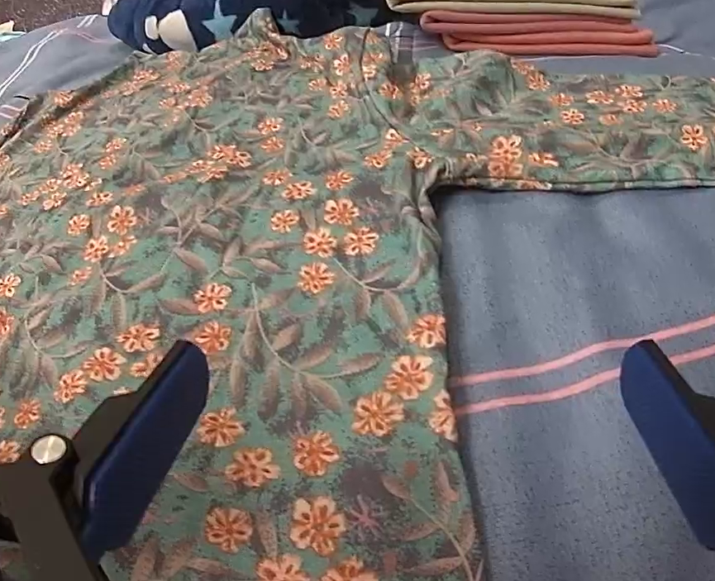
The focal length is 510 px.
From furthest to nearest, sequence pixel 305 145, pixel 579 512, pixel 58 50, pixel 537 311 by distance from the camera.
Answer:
pixel 58 50 > pixel 305 145 > pixel 537 311 > pixel 579 512

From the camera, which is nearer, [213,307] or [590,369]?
[590,369]

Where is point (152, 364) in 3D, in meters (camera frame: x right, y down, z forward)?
(-0.091, 0.036, 0.212)

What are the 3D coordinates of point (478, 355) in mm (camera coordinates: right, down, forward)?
(48, 27, 200)

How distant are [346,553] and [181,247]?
0.581 ft

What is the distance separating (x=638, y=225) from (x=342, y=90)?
0.23 m

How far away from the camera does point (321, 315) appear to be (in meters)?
0.22

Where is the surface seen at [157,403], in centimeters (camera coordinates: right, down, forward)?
(-4.0, 2.4, 9.5)

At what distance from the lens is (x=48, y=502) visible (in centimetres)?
6.3

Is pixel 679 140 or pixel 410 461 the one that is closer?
pixel 410 461

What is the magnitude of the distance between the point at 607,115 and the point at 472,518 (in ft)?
0.86

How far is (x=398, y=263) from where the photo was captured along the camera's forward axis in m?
0.23

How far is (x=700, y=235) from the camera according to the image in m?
0.21

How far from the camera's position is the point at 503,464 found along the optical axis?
0.17 metres

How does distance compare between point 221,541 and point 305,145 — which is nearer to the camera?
point 221,541

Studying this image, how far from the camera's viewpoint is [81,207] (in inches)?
11.41

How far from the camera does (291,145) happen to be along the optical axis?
32.8 cm

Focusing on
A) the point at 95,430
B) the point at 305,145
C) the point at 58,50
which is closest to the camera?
the point at 95,430

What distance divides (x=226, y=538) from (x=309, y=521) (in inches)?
1.15

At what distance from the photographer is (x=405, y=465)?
17.1 cm

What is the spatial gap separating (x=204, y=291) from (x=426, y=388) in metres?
0.12

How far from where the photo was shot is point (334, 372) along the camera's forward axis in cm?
20.3

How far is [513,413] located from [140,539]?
14.3 cm
